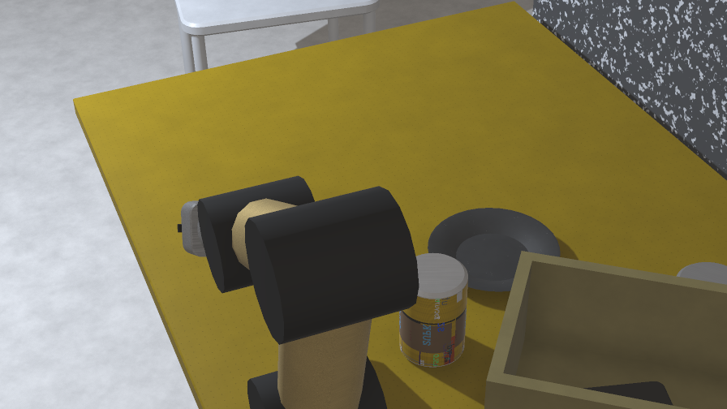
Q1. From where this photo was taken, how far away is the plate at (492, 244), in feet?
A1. 4.6 feet

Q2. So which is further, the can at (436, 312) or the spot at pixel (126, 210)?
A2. the spot at pixel (126, 210)

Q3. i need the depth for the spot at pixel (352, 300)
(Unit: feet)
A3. 2.5 feet

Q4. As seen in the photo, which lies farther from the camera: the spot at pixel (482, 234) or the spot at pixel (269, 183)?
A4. the spot at pixel (482, 234)

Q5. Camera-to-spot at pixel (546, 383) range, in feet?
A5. 3.5 feet

